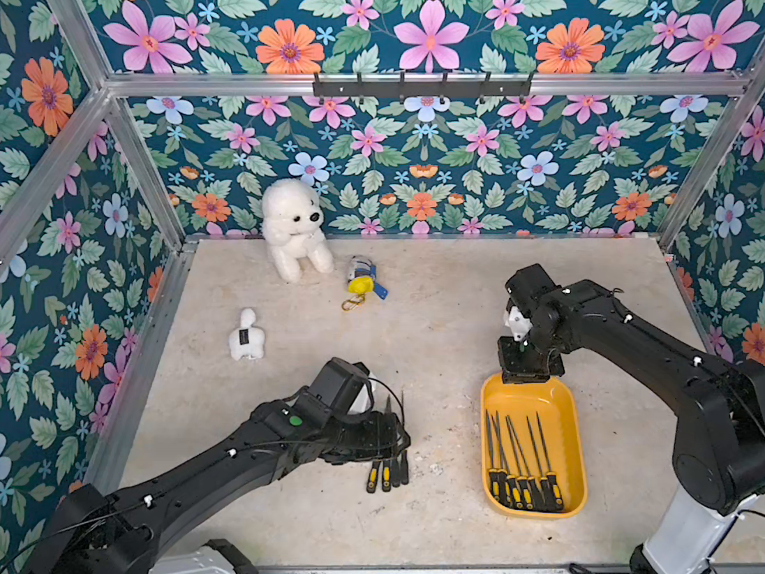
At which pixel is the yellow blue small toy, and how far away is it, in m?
(360, 276), 1.096 m
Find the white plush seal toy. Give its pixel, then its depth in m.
(292, 216), 1.031 m
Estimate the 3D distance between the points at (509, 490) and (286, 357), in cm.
48.9
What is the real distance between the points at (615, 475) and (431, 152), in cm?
71.3
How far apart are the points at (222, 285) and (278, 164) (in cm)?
29.8
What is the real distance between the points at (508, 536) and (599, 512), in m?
0.159
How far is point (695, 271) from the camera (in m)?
1.158
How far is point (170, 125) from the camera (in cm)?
103.6
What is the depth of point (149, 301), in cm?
116.8
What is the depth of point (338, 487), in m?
0.868
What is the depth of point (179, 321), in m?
1.084
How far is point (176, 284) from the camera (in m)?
1.178
